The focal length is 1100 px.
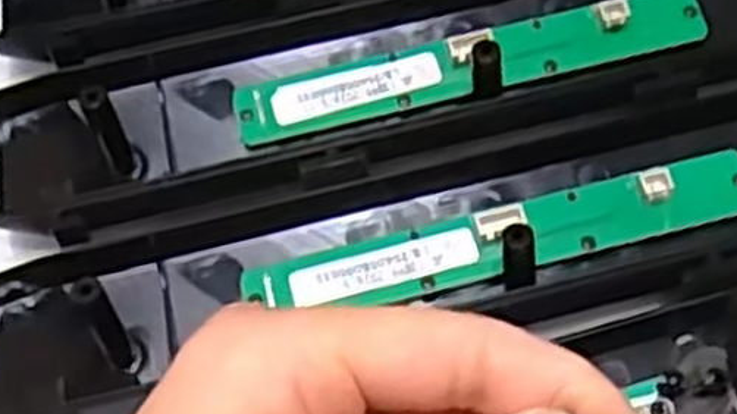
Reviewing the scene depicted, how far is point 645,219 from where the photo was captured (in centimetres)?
29.1

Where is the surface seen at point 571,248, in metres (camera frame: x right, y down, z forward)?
(0.054, 0.011, 0.292)

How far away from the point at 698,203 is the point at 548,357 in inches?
4.28

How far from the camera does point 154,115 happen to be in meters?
0.324

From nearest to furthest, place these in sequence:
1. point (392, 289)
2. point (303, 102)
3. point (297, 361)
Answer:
point (297, 361)
point (392, 289)
point (303, 102)

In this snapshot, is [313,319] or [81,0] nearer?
[313,319]

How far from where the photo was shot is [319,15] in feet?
1.062

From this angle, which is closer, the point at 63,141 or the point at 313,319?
the point at 313,319

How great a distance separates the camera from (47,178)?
31.2 cm

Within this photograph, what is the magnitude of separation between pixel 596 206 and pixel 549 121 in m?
0.027

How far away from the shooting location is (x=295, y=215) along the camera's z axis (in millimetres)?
297

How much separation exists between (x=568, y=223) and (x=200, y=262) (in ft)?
0.329

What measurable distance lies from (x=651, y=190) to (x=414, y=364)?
0.122 meters

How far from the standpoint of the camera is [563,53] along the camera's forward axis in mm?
319

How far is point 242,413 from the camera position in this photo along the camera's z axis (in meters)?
0.185

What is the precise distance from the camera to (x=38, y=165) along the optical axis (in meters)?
0.316

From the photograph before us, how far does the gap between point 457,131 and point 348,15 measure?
57 millimetres

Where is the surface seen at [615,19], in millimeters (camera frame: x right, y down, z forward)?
(72, -54, 319)

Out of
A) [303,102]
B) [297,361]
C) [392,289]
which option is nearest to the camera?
[297,361]

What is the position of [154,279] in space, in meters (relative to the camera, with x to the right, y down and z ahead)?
(-0.057, 0.020, 0.298)

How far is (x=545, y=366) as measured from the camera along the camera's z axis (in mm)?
201

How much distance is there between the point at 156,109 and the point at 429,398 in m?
0.159

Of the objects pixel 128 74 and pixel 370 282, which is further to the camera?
pixel 128 74
